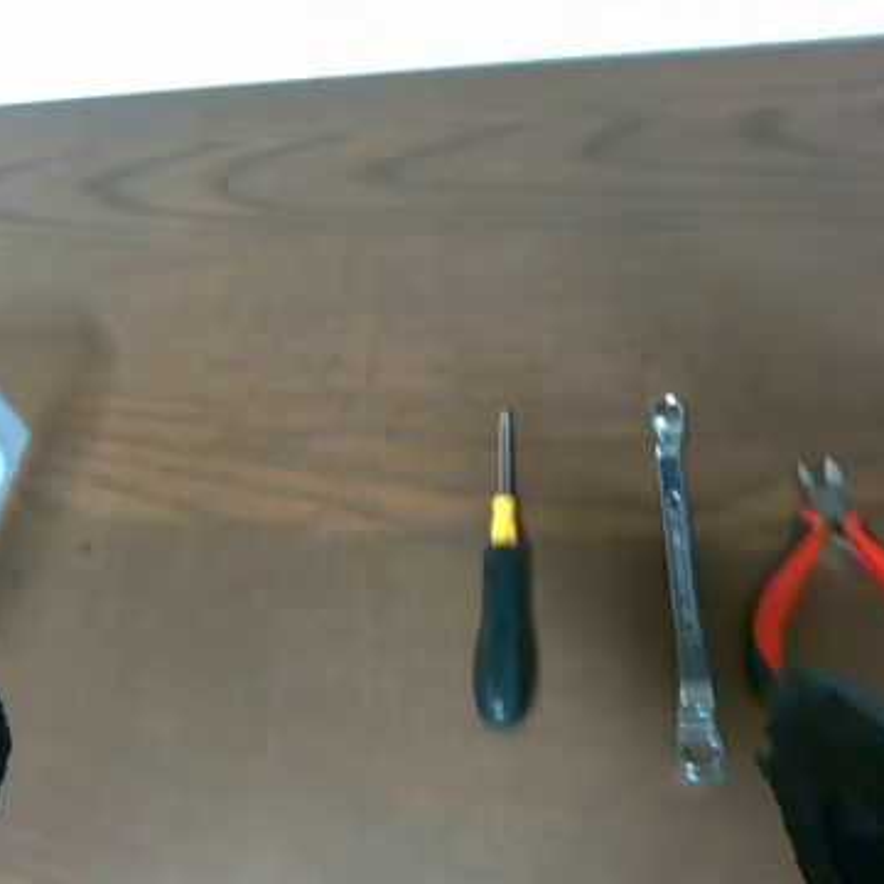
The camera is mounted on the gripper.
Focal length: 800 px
Q: How far in front of the end effector tip, along its axis, is the screwdriver seen at <502, 617> in cm? Answer in a sentence.
A: The fingertips would draw even with the screwdriver seen at <502, 617> after a forward move of 19.3 cm.
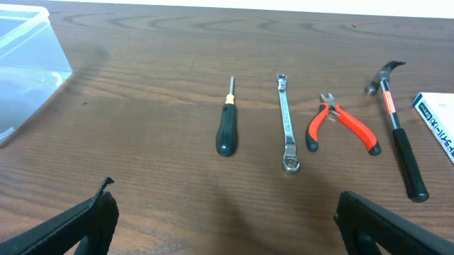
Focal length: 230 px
Q: How far in front of the end effector tip, along its axis, is the red-handled pliers in cm? Answer in a sentence.
A: The fingertips would draw even with the red-handled pliers after a forward move of 21.6 cm.
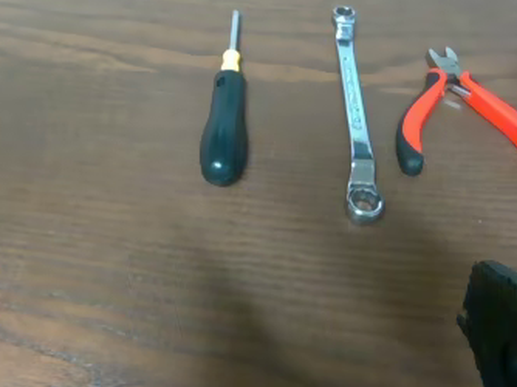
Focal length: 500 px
Q: How far in front of the end effector tip, along its axis, is the metal wrench in cm? Answer in a sentence.
A: The fingertips would draw even with the metal wrench after a forward move of 19.4 cm.
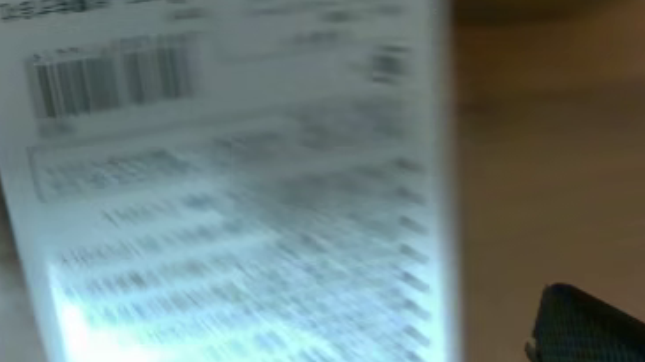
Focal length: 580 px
Q: How far in front of the end effector tip, along its axis, is the white box seen at <223, 161> in cm? Answer in a sentence.
A: The fingertips would draw even with the white box seen at <223, 161> after a forward move of 1.2 cm.
